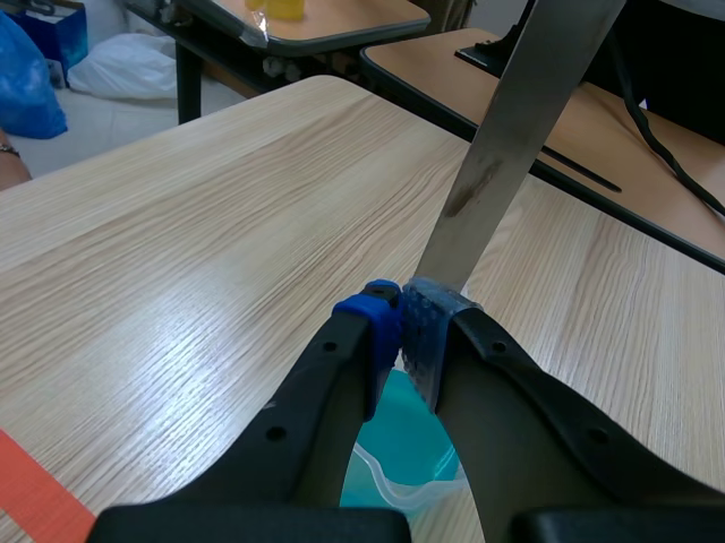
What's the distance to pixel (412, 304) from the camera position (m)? 0.115 metres
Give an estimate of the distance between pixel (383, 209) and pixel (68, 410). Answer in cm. 29.7 centimetres
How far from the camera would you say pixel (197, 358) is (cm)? 27.5 centimetres
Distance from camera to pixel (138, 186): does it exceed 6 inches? yep
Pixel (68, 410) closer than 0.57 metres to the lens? yep
